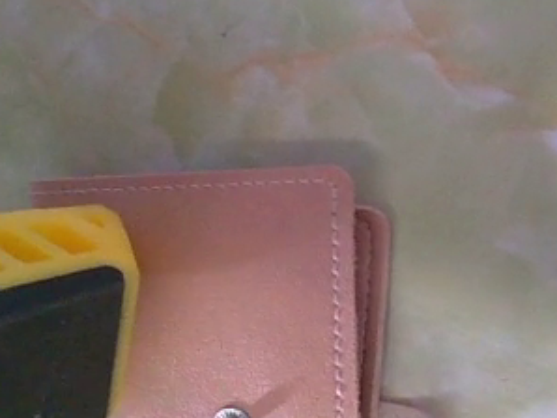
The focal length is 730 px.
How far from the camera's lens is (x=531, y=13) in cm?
13.4

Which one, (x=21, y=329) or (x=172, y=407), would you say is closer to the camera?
(x=21, y=329)

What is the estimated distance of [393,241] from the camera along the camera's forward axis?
149 millimetres

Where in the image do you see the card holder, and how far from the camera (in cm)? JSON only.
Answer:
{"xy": [242, 323], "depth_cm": 15.3}

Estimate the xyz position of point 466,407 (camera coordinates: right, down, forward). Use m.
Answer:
(0.039, 0.041, 0.146)

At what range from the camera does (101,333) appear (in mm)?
124

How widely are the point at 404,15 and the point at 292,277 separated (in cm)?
5.7

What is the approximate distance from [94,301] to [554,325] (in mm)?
85

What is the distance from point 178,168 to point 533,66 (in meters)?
0.079

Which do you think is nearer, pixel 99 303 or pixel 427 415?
pixel 99 303

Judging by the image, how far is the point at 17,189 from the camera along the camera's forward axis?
0.182 meters

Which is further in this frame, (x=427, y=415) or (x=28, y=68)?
(x=28, y=68)

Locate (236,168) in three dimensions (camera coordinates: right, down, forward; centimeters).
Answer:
(-0.8, -0.9, 16.0)

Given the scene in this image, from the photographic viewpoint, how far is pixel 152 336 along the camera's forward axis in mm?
162

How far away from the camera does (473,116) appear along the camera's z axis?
0.140 metres

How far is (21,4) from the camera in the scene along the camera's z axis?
17.7 cm

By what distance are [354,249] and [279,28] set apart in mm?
49

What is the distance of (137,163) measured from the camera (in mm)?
169
